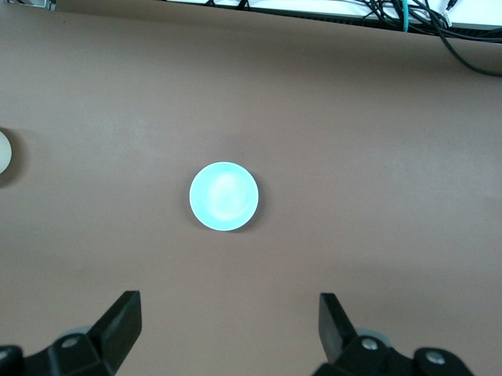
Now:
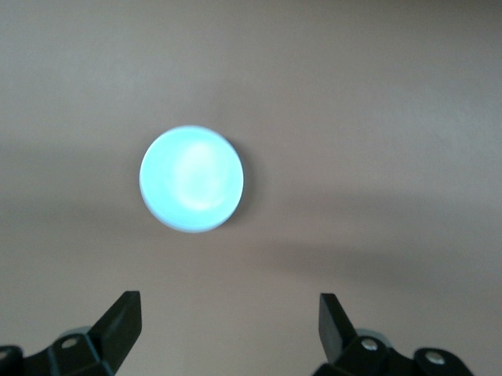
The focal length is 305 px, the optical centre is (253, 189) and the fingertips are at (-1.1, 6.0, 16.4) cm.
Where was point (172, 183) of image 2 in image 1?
[208, 200]
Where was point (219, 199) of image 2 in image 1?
[240, 211]
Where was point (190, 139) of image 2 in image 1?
[223, 170]
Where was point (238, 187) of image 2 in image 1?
[254, 203]
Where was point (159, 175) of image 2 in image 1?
[201, 194]
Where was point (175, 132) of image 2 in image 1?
[213, 166]
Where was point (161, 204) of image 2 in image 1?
[200, 213]
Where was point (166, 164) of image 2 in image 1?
[205, 187]
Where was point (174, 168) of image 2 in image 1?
[210, 190]
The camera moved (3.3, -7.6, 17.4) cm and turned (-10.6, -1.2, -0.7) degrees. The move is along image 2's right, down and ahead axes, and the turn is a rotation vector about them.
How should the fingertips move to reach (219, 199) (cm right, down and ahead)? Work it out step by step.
Same point in image 1: (240, 211)
Lens distortion: small
Corrected for the turn = (240, 211) rotated by (10.6, 1.2, 0.7) degrees = (246, 154)
Disparity in y = 154 − 199 = -45 px
Pixels from centre = 154 − 189 = -35 px
Depth = (focal length × move down − pixels from centre × move ahead) / disparity = (305 × (-7.6) − (-35) × 17.4) / (-45) = (-2318 − (-609)) / (-45) = -1709 / (-45) = 38.0 cm
Right of the camera = (x − centre x) × depth / focal length = (219 − 253) × 38.0 / 305 = -4.2 cm
Down from the camera = (y − centre y) × depth / focal length = (199 − 189) × 38.0 / 305 = 1.2 cm
From the fingertips = (right, down, depth) − fingertips = (-4.2, 1.2, 38.0) − (-1.1, 6.0, 16.4) = (-3.1, -4.8, 21.6) cm
Would closing now pinch that exact spot? no
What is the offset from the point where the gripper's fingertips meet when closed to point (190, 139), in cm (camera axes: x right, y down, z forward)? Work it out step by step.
Same point in image 1: (223, 170)
Lens distortion: small
Corrected for the turn = (223, 170) rotated by (10.6, 1.2, 0.7) degrees = (229, 112)
Disparity in x = 229 − 190 = 39 px
Pixels from centre = 229 − 253 = -24 px
Depth = (focal length × move right − pixels from centre × move ahead) / disparity = (305 × 3.3 − (-24) × 17.4) / 39 = (1006.5 − (-417.6)) / 39 = 1424.1 / 39 = 36.5 cm
Right of the camera = (x − centre x) × depth / focal length = (190 − 253) × 36.5 / 305 = -7.5 cm
Down from the camera = (y − centre y) × depth / focal length = (139 − 189) × 36.5 / 305 = -6.0 cm
From the fingertips = (right, down, depth) − fingertips = (-7.5, -6.0, 36.5) − (-1.1, 6.0, 16.4) = (-6.4, -12.0, 20.1) cm
Would closing now pinch that exact spot? no
